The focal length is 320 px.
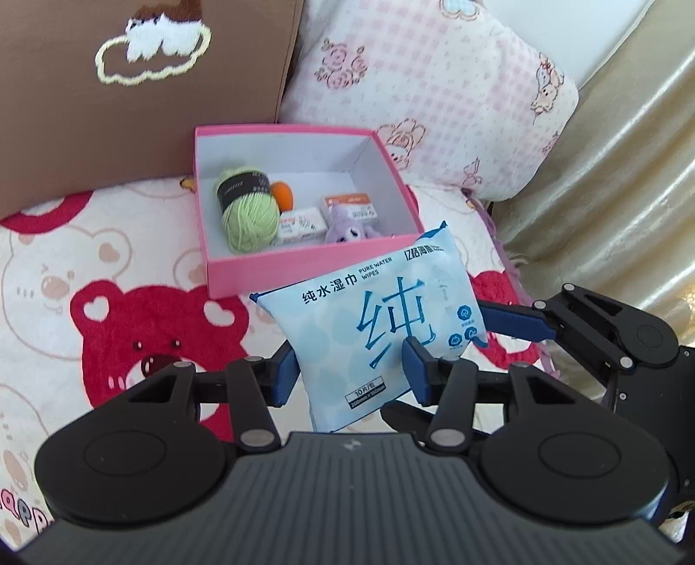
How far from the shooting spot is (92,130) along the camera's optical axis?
0.294m

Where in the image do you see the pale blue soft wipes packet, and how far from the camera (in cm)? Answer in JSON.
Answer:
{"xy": [382, 330], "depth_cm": 15.0}

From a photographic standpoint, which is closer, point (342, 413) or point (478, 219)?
point (342, 413)

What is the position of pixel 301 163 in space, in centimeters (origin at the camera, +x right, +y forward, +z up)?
(-8.2, 52.1, 17.4)

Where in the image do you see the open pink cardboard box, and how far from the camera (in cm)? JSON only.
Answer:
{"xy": [304, 265], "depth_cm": 39.0}

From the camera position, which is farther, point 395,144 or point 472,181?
point 472,181

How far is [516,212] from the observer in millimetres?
908

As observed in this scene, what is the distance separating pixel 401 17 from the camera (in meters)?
0.346

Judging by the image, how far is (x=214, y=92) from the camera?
0.350 meters

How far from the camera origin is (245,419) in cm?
6.7

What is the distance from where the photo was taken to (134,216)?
1.272ft

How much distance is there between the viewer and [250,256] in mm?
322

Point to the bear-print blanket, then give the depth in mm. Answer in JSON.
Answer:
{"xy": [130, 270], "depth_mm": 358}

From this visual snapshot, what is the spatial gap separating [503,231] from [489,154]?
414 millimetres

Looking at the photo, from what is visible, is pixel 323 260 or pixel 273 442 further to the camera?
pixel 323 260

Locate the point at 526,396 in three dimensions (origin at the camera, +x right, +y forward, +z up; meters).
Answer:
(0.047, 0.073, -0.034)

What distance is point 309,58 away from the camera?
1.308 ft

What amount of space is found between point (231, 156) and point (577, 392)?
19.18 inches

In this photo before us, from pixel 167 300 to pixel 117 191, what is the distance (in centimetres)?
19.8

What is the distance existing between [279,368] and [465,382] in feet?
0.211
